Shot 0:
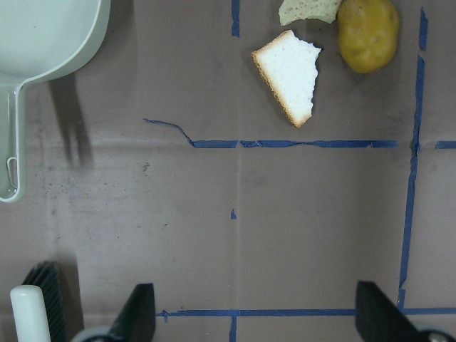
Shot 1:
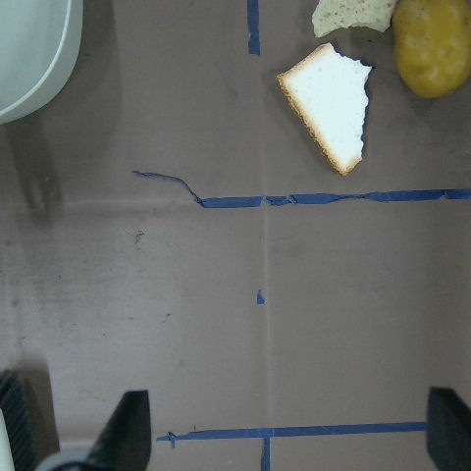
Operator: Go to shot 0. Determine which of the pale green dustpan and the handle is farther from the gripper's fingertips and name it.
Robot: the pale green dustpan
